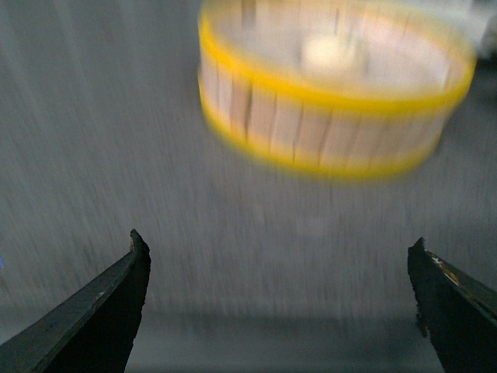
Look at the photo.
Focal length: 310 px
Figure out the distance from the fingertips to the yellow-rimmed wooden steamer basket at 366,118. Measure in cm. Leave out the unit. 12.2
